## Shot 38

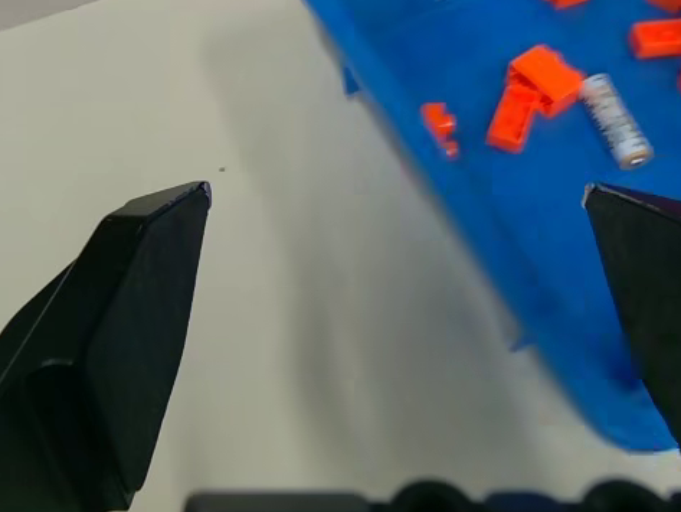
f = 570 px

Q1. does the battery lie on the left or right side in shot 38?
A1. Right.

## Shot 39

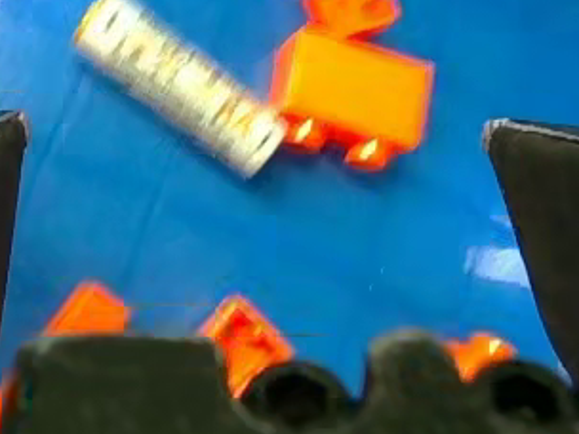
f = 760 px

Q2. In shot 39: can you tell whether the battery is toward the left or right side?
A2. Left.

